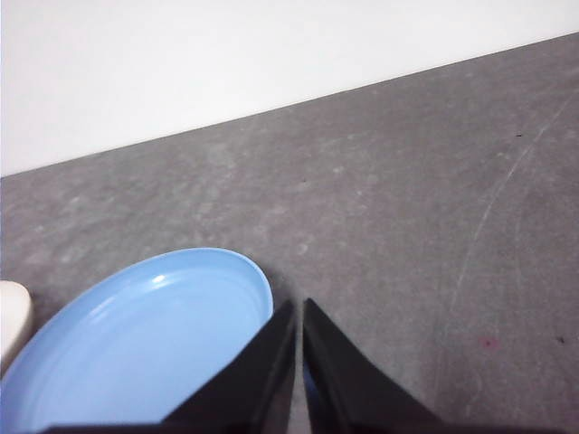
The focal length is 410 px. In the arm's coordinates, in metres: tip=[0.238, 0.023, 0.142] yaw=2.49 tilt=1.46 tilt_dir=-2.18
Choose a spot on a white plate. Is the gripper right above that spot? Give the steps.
White plate: at (14, 321)
Going straight down, the gripper lands: below the image
Gap right in the image ≈ -0.299 m
Gap up in the image ≈ 0.188 m
Image right, in the arm's axes = (cos(yaw), sin(yaw)) = (cos(2.49), sin(2.49)) = (-0.795, 0.606)
Image up, in the arm's axes = (-sin(yaw), cos(yaw)) = (-0.606, -0.795)
Move = gap right · image right + gap up · image up = -0.299 · (-0.795, 0.606) + 0.188 · (-0.606, -0.795) = (0.124, -0.331) m
New position = tip + move = (0.238, 0.023) + (0.124, -0.331) = (0.362, -0.308) m
Length of the move = √(0.124² + (-0.331)²) = 0.353 m
Lined up (within 0.02 m)? 0.353 ≥ 0.02, so no
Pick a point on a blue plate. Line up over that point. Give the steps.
Blue plate: at (136, 343)
Going straight down, the gripper lands: below the image
Gap right in the image ≈ -0.164 m
Gap up in the image ≈ 0.136 m
Image right, in the arm's axes = (cos(yaw), sin(yaw)) = (cos(2.49), sin(2.49)) = (-0.795, 0.606)
Image up, in the arm's axes = (-sin(yaw), cos(yaw)) = (-0.606, -0.795)
Move = gap right · image right + gap up · image up = -0.164 · (-0.795, 0.606) + 0.136 · (-0.606, -0.795) = (0.048, -0.208) m
New position = tip + move = (0.238, 0.023) + (0.048, -0.208) = (0.286, -0.185) m
Length of the move = √(0.048² + (-0.208)²) = 0.213 m
Lined up before moving (within 0.02 m)? 0.213 ≥ 0.02, so no
